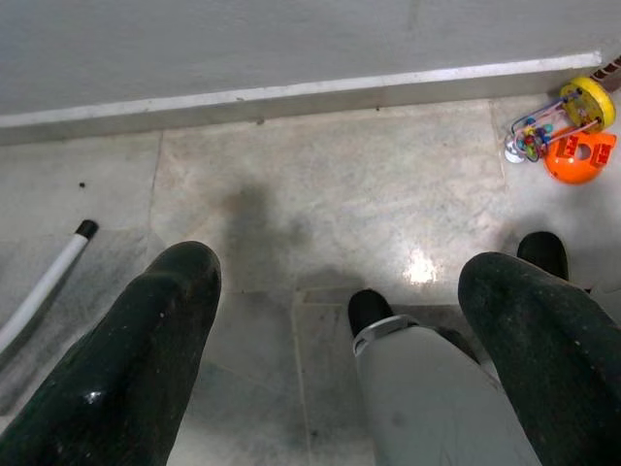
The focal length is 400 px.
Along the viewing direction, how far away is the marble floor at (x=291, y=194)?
Roughly 66.5 centimeters
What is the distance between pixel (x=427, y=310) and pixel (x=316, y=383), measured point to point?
Roughly 21.6 centimeters
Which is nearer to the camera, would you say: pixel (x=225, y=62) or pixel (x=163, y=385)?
Pixel (x=163, y=385)
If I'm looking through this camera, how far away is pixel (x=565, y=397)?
Roughly 6.6 centimeters
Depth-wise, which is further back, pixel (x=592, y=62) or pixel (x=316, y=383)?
Pixel (x=316, y=383)
